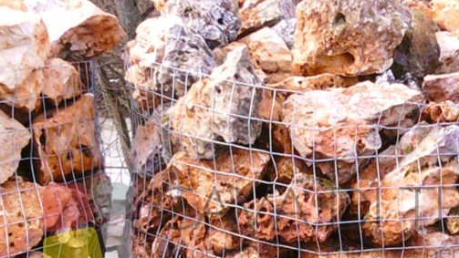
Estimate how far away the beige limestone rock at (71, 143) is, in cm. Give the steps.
Edge pixels: (59, 107), (71, 177)
Real span ~ 26.9 cm
Span in the image = sqrt((71 - 59)**2 + (177 - 107)**2) = 71 px
Focal length ~ 910 px
Depth = focal length * real span / span in the image = 910 * 26.9 / 71 = 344.8 cm
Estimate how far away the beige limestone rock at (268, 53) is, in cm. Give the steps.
Edge pixels: (253, 32), (287, 73)
Real span ~ 20.7 cm
Span in the image = sqrt((287 - 253)**2 + (73 - 32)**2) = 53 px
Depth = focal length * real span / span in the image = 910 * 20.7 / 53 = 355.4 cm
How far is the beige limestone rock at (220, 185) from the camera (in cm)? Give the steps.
Edge pixels: (169, 167), (271, 158)
Real span ~ 35.0 cm
Span in the image = sqrt((271 - 169)**2 + (167 - 158)**2) = 102 px
Depth = focal length * real span / span in the image = 910 * 35.0 / 102 = 312.3 cm
